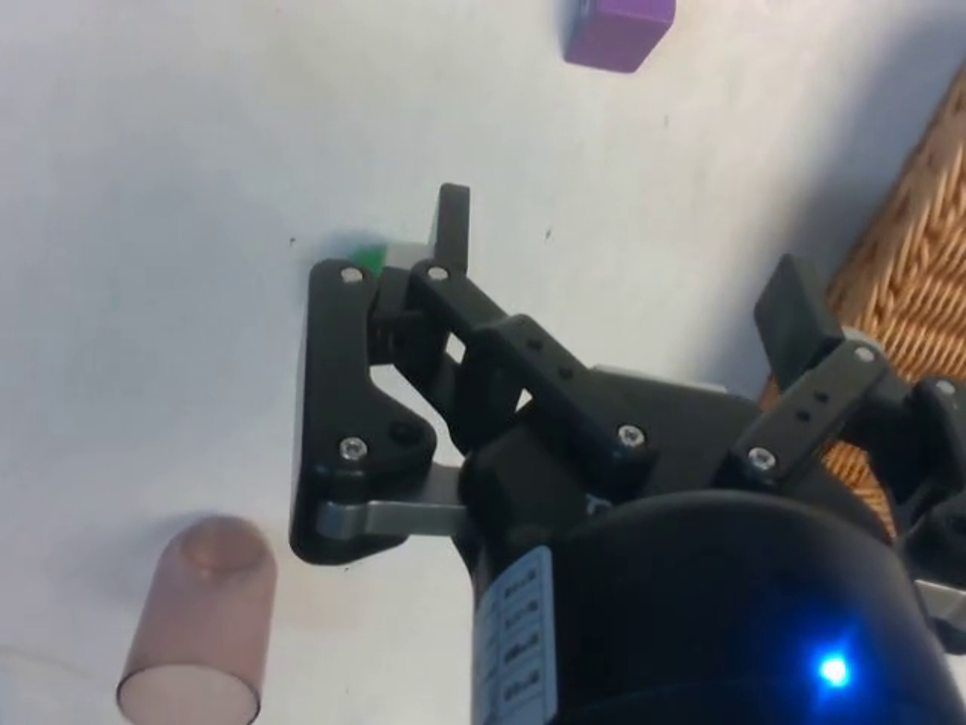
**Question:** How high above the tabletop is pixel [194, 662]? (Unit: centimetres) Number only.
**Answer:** 9.8

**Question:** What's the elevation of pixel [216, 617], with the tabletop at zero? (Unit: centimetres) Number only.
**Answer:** 6.7

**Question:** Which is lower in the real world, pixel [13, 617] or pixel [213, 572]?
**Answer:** pixel [13, 617]

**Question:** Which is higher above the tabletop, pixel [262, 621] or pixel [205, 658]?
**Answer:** pixel [205, 658]

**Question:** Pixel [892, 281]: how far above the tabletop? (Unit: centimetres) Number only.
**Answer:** 6.4

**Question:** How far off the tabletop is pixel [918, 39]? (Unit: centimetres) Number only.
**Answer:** 0.0

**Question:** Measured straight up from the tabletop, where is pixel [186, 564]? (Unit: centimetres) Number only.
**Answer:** 3.0

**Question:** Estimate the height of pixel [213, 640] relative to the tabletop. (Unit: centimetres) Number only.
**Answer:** 8.3

